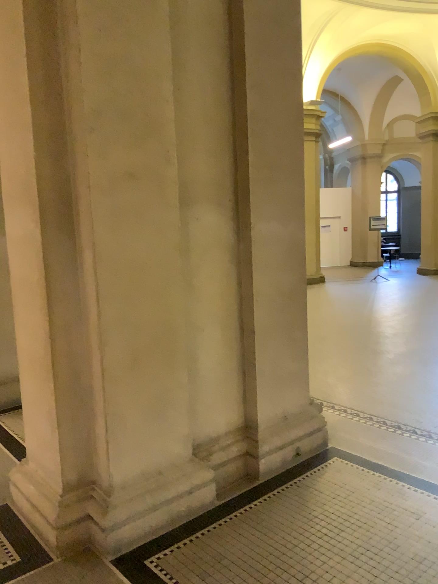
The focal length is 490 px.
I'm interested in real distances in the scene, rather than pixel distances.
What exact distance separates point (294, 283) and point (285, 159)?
2.70 feet

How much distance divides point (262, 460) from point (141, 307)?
1.35m

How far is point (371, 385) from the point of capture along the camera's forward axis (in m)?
4.72

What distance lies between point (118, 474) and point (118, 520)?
22 cm

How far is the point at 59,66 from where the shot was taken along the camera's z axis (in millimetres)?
2301

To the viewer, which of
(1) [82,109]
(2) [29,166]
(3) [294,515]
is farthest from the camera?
(3) [294,515]

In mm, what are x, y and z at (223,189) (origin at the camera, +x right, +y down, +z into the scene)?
(34, -599, 3018)

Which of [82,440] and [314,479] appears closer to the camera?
[82,440]

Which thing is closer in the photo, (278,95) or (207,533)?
(207,533)

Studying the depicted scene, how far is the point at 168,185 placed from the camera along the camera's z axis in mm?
2619

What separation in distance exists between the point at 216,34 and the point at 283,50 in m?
0.44

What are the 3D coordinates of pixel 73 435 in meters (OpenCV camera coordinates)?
(-0.77, 0.80, 2.57)

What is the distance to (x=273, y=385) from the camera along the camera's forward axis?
3.29m

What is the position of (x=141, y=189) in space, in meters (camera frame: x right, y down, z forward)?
(-0.39, -0.50, 2.50)

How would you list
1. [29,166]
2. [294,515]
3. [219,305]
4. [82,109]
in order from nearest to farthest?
[82,109], [29,166], [294,515], [219,305]

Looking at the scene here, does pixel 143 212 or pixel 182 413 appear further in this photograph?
pixel 182 413

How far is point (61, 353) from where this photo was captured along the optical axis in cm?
247

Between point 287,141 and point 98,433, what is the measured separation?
211 cm

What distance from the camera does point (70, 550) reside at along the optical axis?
2475 millimetres

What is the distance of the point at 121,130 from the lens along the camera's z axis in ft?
7.91

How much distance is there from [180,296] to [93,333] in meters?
0.57

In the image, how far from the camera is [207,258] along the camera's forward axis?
2.96 meters

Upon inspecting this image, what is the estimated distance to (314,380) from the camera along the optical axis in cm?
492
